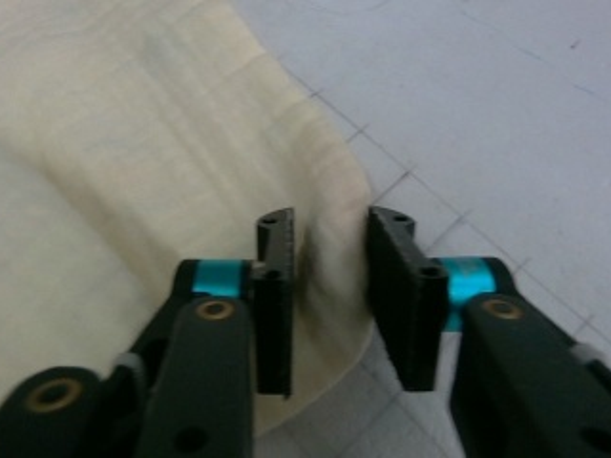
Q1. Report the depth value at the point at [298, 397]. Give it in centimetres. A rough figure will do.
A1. That's 9 centimetres.

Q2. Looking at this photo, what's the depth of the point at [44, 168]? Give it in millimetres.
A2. About 112 millimetres.

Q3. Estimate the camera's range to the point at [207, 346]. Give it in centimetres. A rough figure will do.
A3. 6 centimetres, roughly.

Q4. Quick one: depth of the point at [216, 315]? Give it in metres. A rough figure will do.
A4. It's roughly 0.07 metres from the lens.

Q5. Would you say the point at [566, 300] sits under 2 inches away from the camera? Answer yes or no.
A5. No.

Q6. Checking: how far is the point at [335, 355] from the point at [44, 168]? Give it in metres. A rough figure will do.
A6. Roughly 0.09 metres.

